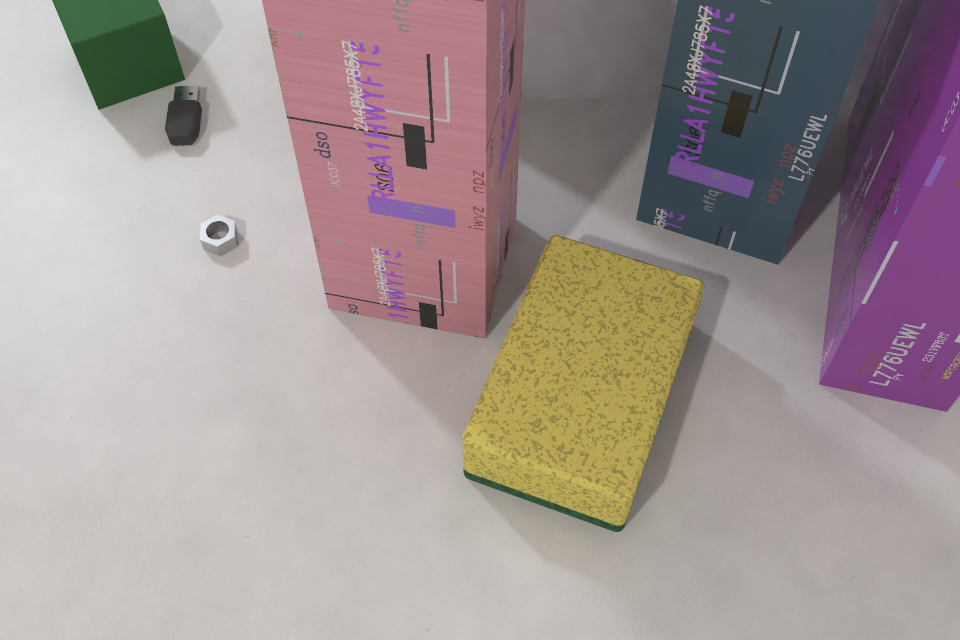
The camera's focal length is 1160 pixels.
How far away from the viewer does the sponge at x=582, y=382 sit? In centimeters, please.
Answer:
46.8
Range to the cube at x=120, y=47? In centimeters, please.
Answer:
56.8
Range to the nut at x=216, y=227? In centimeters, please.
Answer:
55.0
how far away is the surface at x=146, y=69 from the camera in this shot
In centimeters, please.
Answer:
58.6
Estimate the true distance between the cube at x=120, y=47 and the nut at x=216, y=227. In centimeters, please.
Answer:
10.5
